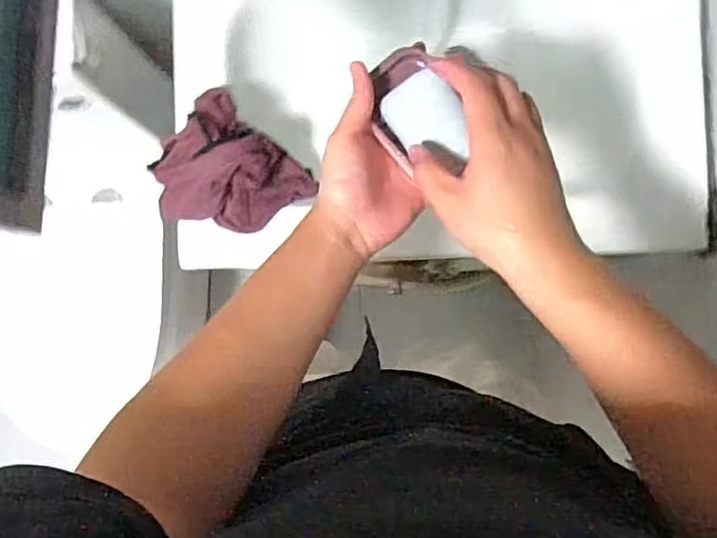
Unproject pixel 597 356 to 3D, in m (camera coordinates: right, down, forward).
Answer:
(0.149, 0.056, 0.411)

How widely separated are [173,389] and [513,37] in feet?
2.13

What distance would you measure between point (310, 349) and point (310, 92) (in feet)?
1.72

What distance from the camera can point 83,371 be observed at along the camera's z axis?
1.17 m

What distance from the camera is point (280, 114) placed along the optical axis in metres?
0.86

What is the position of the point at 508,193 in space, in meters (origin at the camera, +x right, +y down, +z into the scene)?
(0.099, -0.050, 0.432)

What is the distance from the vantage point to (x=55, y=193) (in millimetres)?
1072

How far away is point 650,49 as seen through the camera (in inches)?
28.64

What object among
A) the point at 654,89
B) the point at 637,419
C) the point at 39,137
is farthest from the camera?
the point at 654,89

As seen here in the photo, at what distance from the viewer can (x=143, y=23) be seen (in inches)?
37.59

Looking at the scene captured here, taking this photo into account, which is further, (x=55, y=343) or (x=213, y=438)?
(x=55, y=343)

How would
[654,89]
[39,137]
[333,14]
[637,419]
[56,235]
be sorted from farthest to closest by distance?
1. [56,235]
2. [333,14]
3. [654,89]
4. [637,419]
5. [39,137]

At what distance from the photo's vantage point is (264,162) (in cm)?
72.3

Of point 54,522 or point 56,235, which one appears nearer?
point 54,522

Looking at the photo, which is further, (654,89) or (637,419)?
(654,89)

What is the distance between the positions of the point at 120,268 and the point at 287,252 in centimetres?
80.5

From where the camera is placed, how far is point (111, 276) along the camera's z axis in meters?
1.15

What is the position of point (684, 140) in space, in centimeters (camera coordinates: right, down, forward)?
(35.1, -13.9, 72.4)

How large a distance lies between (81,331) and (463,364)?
0.82 m

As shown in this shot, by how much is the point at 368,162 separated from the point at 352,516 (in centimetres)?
26.9

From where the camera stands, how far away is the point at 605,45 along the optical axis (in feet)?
2.47

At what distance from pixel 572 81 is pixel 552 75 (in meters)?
0.03

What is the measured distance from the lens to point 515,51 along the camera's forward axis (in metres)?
0.83
